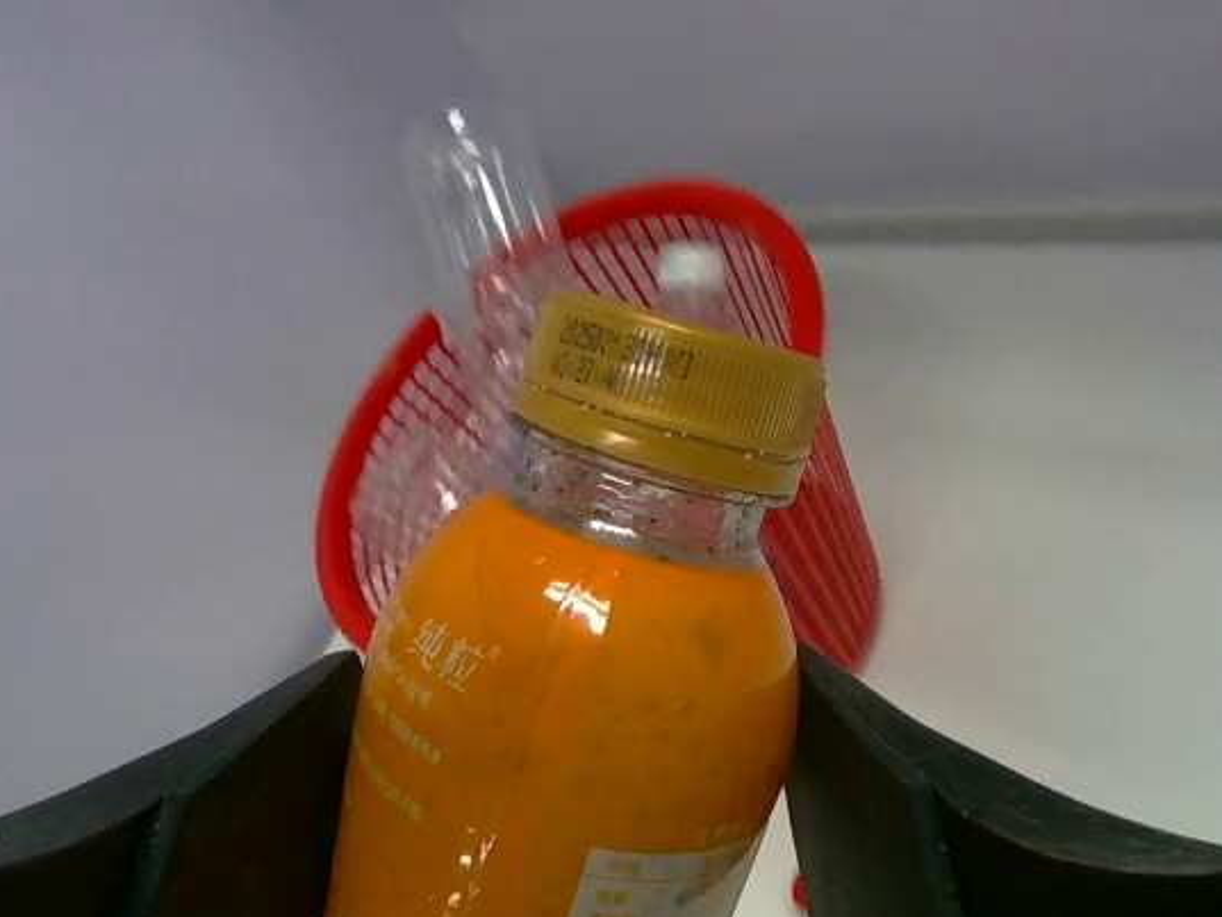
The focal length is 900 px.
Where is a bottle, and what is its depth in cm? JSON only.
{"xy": [579, 704], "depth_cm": 10.1}
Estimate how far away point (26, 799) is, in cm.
61.8
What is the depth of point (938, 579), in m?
0.48
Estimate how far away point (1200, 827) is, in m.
0.37
